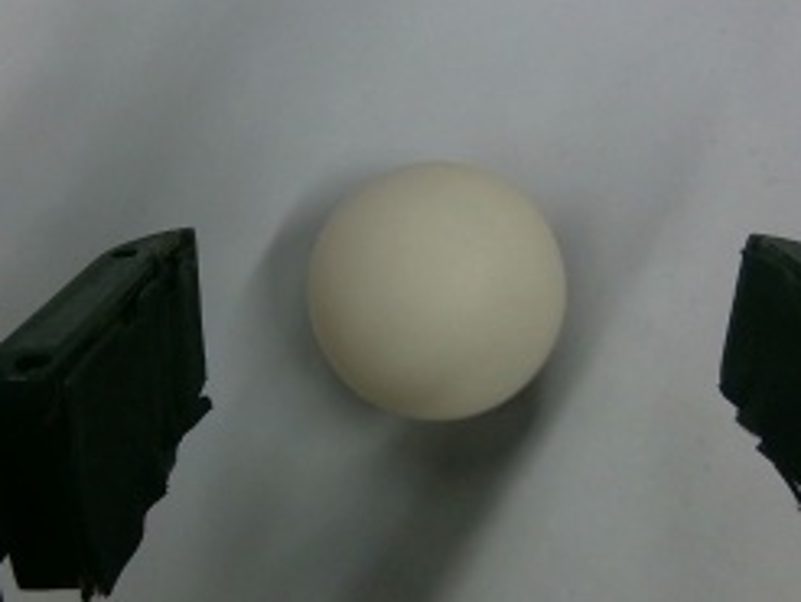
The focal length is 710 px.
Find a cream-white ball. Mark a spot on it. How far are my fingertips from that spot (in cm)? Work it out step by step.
Where the fingertips would meet: at (460, 298), depth ≈ 11.4 cm
Cream-white ball: at (437, 294), depth ≈ 9.2 cm
Forward = object depth - fingertip depth = 9.2 - 11.4 = -2.2 cm
Right of the fingertips ≈ -0.5 cm
Down from the fingertips ≈ -0.2 cm
Straight-line distance = √(forward² + right² + down²) = √((-2.2)² + (-0.5)² + (-0.2)²) = 2.3 cm
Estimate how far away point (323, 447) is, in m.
0.128
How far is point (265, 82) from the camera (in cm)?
13.0
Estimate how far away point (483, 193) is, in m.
0.101
